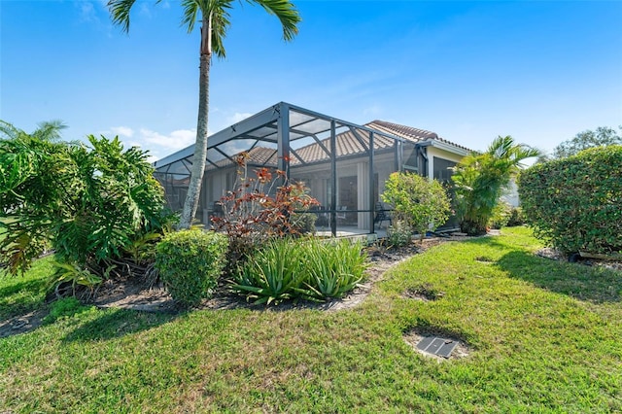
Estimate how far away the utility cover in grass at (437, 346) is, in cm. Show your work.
Edges: (419, 341), (453, 350)
Physical size ≈ 34.7 cm
Apparent size = √((453 − 419)² + (350 − 341)²) = 35 px
Focal length ≈ 270 px
Depth = focal length × physical size / apparent size = 270 × 34.7 / 35 = 267.7 cm
